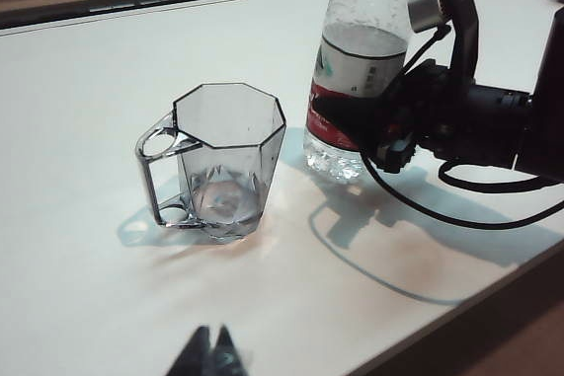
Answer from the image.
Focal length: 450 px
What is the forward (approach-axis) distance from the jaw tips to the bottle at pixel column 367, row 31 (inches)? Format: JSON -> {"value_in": 10.1}
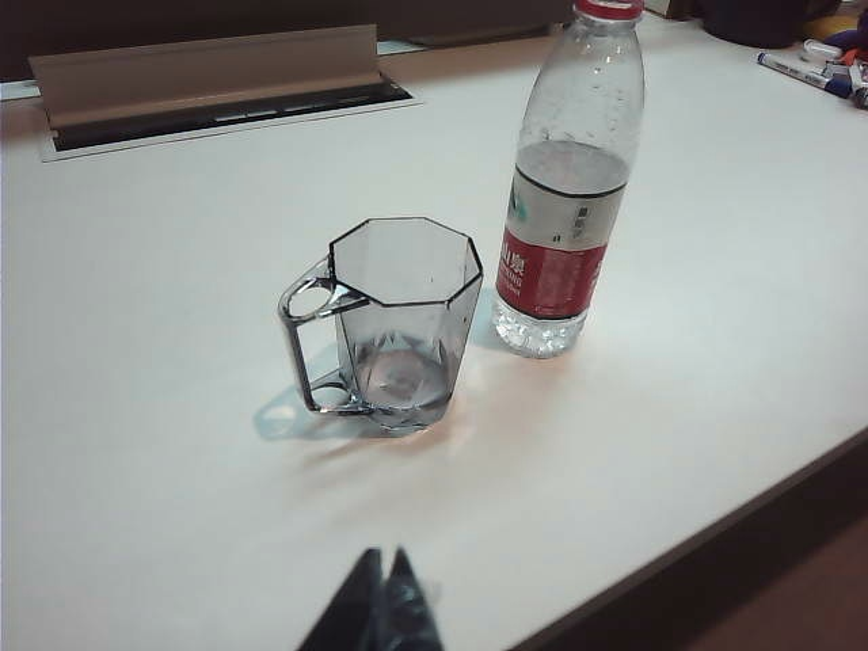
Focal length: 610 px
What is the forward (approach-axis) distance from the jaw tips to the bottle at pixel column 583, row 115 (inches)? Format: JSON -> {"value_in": 10.2}
